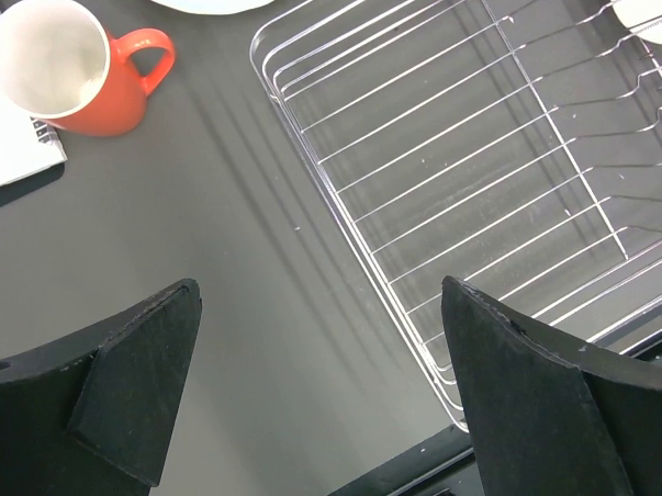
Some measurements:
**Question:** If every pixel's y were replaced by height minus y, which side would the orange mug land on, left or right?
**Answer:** left

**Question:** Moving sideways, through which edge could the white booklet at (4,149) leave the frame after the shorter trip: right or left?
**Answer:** left

